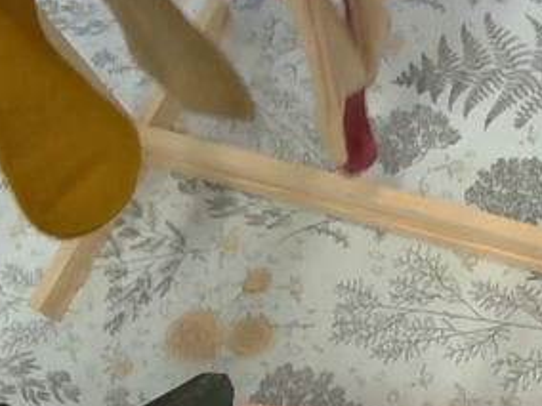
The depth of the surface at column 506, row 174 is 541 mm.
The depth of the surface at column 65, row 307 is 611 mm.
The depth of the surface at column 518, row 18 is 600 mm.
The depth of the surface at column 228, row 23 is 692 mm.
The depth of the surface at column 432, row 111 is 586 mm.
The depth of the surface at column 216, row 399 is 142 mm.
